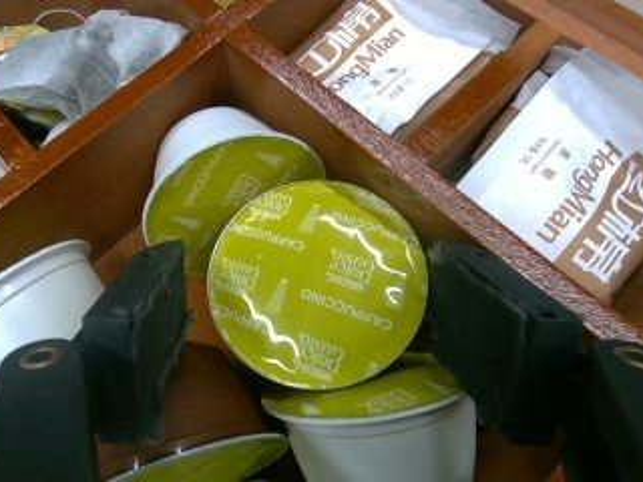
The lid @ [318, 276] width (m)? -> About 0.049 m across.
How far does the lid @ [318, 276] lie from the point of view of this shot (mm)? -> Around 103 mm.
